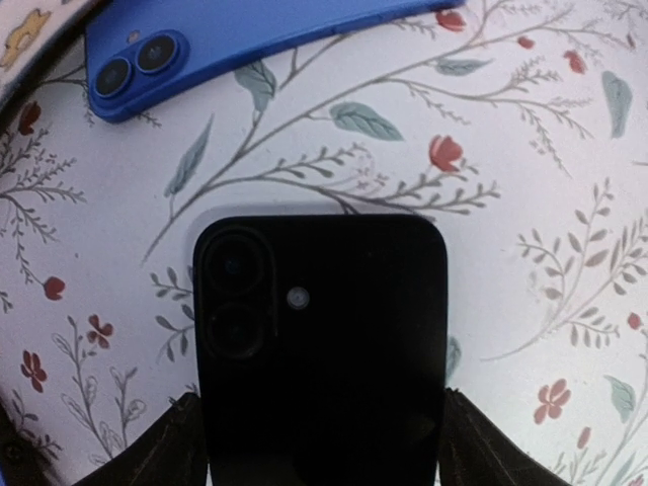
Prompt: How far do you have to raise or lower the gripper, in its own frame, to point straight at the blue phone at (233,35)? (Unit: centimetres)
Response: The TCP, moving up or down in the gripper frame to center on the blue phone at (233,35), needs to go 10.5 centimetres up.

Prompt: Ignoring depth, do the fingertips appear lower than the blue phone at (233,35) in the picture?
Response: Yes.

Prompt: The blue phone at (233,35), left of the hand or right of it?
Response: Left, as far as I can tell.

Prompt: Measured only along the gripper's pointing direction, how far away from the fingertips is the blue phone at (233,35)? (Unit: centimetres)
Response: 5.3 centimetres in the pointing direction.

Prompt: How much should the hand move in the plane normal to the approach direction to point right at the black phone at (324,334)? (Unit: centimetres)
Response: It's 0.1 centimetres to the right and 2.5 centimetres up in the gripper's frame.

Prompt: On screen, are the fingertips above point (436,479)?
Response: Yes.

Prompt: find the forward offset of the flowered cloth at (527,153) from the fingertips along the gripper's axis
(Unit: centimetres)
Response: Approx. 3.9 centimetres.

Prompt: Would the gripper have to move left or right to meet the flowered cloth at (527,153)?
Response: Going by the photo, right.

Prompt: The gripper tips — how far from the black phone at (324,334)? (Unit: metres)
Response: Around 0.026 metres, I'd say.

